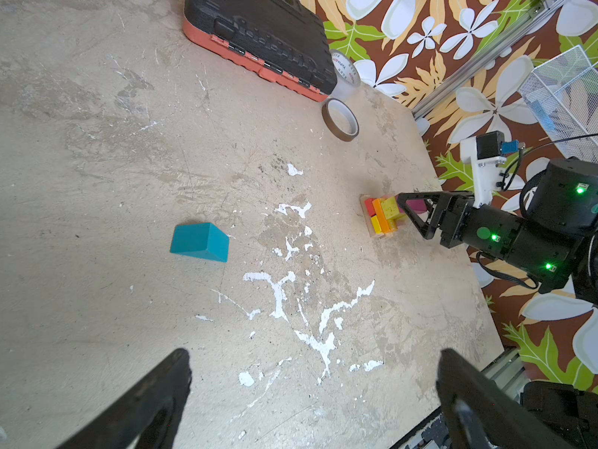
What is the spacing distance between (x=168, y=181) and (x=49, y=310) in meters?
0.144

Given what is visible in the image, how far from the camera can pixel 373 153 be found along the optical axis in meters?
0.570

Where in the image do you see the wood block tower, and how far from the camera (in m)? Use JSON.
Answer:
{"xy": [384, 217], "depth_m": 0.427}

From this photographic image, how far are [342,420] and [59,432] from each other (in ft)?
0.857

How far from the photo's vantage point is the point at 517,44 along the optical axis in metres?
0.651

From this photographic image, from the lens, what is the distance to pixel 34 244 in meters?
0.215

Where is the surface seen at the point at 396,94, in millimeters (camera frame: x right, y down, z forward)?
(322, -396, 799)

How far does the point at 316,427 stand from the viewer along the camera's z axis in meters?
0.282

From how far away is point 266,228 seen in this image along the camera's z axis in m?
0.339

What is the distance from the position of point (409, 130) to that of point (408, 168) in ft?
0.562

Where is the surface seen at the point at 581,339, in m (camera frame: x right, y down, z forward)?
(0.637, 0.241, 0.529)

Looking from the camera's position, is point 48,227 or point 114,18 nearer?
point 48,227

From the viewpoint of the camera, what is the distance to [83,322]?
0.214 meters

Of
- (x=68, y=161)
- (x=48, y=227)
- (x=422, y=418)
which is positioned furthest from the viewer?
(x=422, y=418)

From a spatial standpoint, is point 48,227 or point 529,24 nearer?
point 48,227

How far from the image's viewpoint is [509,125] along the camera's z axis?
2.147 feet

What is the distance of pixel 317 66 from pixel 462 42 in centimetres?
51.7

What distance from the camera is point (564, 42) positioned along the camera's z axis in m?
0.569
